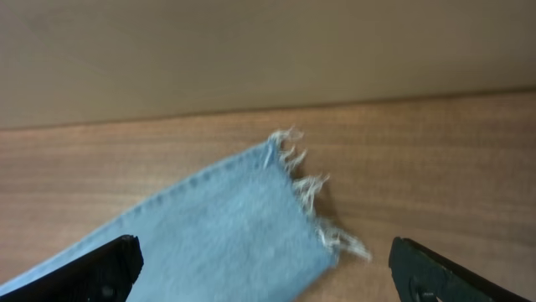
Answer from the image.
Operator: If a crop box centered on the denim @ (239,246) were slid until it was centered on the fraying @ (336,238), would it slide left or right?
Robot: right
Operator: If the denim @ (239,246) tows the fraying @ (336,238) behind it, which way is the pair heading in the image, right or left?
Robot: left
